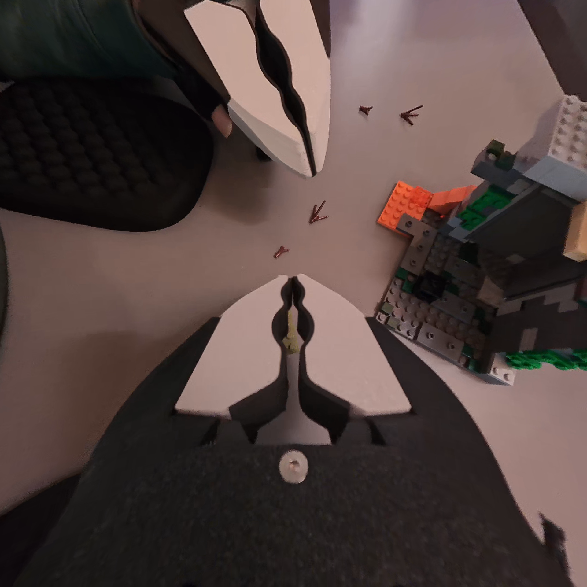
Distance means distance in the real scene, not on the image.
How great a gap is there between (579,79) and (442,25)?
168 mm

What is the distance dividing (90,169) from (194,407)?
0.220m

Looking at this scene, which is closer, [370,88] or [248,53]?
[248,53]

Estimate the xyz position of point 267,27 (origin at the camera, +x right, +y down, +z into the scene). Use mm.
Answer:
(-13, -133, 124)

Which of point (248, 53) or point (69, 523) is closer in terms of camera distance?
point (69, 523)

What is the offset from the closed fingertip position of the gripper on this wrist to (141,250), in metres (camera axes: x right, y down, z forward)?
(-0.120, -0.026, 0.050)

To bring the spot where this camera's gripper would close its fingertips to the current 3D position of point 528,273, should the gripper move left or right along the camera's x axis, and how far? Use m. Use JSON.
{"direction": "right", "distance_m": 0.172}

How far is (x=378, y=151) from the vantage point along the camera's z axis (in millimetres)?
236

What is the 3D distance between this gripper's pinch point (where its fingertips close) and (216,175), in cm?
13.9

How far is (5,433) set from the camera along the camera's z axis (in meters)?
0.154

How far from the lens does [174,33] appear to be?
11.7 cm

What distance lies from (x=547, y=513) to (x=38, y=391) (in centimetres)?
34.3

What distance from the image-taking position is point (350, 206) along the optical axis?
0.712 feet

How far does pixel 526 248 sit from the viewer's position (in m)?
0.183

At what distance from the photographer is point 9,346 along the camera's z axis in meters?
0.169

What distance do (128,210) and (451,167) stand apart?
0.939 feet

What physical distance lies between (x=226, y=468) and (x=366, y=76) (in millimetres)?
354

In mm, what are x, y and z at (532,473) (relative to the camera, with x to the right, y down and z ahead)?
(161, 122, 166)

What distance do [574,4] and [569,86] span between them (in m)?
0.162

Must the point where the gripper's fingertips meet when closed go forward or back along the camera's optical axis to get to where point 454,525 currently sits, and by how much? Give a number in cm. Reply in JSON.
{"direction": "back", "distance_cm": 10.2}

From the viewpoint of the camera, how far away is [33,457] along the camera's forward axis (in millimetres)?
152

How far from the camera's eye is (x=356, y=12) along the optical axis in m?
0.292

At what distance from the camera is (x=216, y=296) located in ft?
0.615

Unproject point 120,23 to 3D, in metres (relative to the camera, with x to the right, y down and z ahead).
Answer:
(-0.119, -0.187, 0.170)

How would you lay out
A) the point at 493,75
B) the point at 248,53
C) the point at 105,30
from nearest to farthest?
the point at 248,53, the point at 105,30, the point at 493,75

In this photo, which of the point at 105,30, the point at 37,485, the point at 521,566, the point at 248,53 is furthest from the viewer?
the point at 105,30

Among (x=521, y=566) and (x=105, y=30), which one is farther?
(x=105, y=30)
